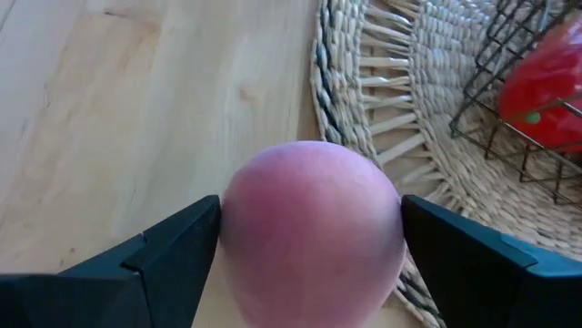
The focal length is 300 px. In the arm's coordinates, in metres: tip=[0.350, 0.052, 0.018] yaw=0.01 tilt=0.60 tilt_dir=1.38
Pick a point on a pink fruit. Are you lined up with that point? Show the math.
Pink fruit: pixel (309, 227)
Where the gripper would land if lowered straight down: (319, 215)
Gap right in the picture ≈ -0.008 m
Gap up in the picture ≈ -0.005 m
Picture right, in the arm's axes = (cos(yaw), sin(yaw)) = (cos(0.01), sin(0.01)) = (1.000, 0.010)
Picture up, in the arm's axes = (-sin(yaw), cos(yaw)) = (-0.010, 1.000)
Move = gap right · picture right + gap up · picture up = -0.008 · (1.000, 0.010) + (-0.005) · (-0.010, 1.000) = (-0.008, -0.005) m
Target = tip + move = (0.350, 0.052) + (-0.008, -0.005) = (0.342, 0.047) m
Distance to move = √((-0.008)² + (-0.005)²) = 0.009 m
Lined up (within 0.02 m)? 0.009 < 0.02, so yes
